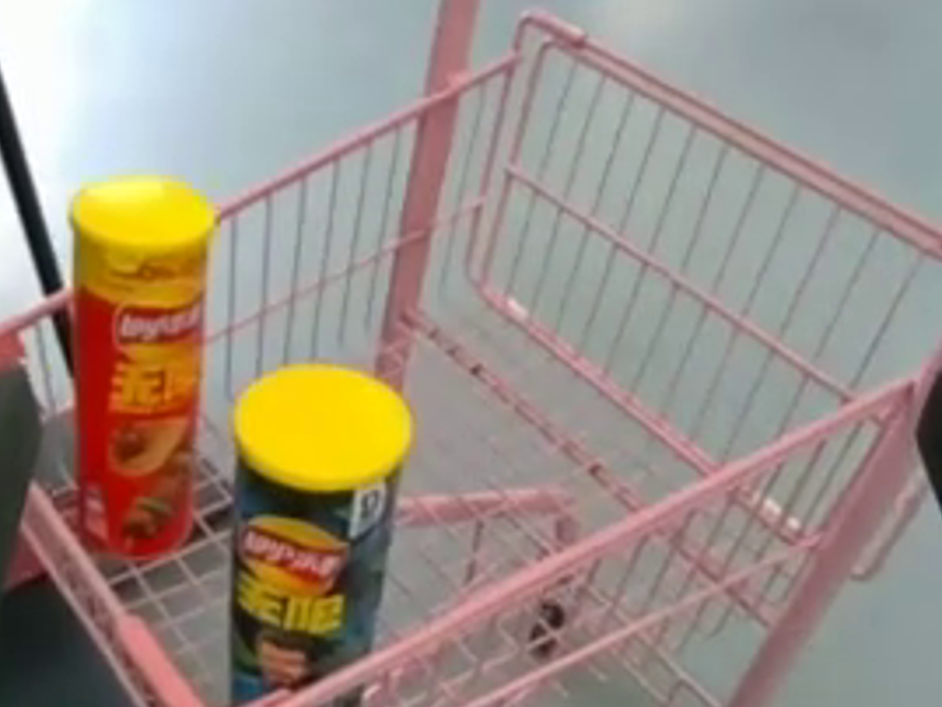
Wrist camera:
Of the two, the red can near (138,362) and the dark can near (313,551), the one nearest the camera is the dark can.
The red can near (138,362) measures 6.2 cm across.
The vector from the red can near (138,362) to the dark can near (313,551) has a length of 17.8 cm.
